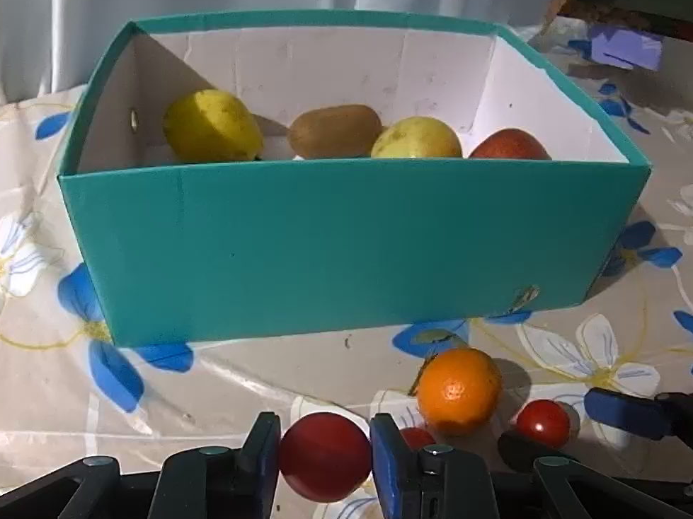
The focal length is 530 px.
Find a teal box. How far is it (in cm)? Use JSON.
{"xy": [349, 242], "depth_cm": 23.7}
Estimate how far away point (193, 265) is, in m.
0.232
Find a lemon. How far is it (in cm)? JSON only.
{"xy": [209, 124], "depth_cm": 33.8}
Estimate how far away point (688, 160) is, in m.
0.470
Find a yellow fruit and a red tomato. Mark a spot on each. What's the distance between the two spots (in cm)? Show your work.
Yellow fruit: at (415, 138), depth ≈ 32.6 cm
Red tomato: at (325, 466), depth ≈ 12.8 cm
Gap across the image ≈ 15.7 cm
Depth gap = 32.6 - 12.8 = 19.8 cm
Straight-line distance = sqrt(gap across the image^2 + depth gap^2) = sqrt(15.7^2 + 19.8^2) = 25.3 cm
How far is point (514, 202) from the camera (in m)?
0.232
